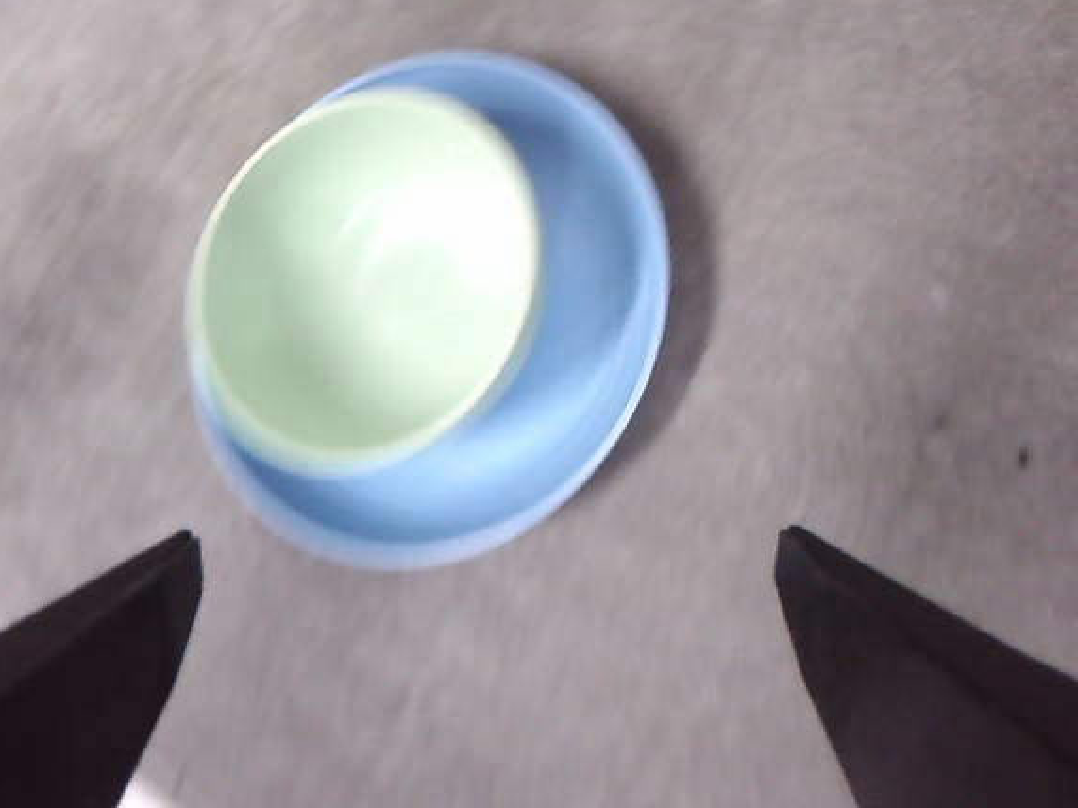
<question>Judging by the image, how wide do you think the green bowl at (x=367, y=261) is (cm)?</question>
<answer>13.6 centimetres</answer>
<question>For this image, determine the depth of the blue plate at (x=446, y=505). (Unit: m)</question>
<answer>0.312 metres</answer>
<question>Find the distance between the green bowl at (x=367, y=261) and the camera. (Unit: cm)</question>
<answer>34.4 centimetres</answer>
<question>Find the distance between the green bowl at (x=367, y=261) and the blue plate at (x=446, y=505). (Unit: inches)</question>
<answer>4.1 inches</answer>
